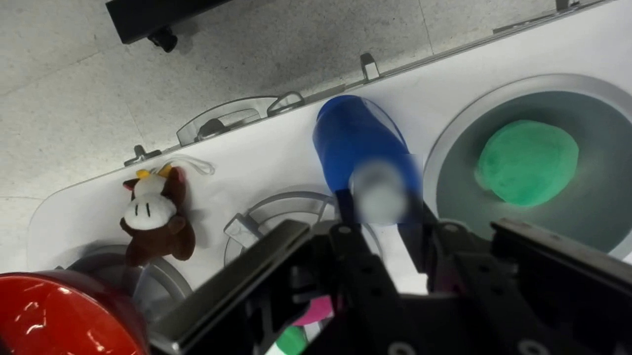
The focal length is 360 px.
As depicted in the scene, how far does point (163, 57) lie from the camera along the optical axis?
74.0cm

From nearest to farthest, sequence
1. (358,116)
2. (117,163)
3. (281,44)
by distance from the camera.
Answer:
1. (358,116)
2. (281,44)
3. (117,163)

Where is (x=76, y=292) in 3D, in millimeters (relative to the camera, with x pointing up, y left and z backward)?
(-76, 160, -241)

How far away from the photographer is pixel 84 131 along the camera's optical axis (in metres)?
0.804

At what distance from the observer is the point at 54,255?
33.2 cm

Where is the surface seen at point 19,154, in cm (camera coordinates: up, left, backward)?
(5.6, 68.5, -83.5)

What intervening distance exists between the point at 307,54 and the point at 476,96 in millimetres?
521

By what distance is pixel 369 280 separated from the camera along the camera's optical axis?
0.306 feet

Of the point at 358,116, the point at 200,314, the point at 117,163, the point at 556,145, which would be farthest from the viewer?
the point at 117,163

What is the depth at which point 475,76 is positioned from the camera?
9.71 inches

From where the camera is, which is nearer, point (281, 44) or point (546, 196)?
point (546, 196)

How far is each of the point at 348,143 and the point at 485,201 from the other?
152 mm

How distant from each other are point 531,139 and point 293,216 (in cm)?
18.1

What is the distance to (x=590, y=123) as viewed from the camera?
0.242 meters

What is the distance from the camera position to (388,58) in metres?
0.707

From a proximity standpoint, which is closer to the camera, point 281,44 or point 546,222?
point 546,222

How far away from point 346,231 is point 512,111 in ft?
0.620

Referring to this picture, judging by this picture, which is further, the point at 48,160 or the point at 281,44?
the point at 48,160

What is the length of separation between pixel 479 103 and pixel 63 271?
0.316 m

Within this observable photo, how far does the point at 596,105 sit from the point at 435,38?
50.3 cm

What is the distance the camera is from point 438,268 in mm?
107

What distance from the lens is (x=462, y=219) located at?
27.7 cm

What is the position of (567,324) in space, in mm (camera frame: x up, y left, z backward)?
(-41, -70, -101)
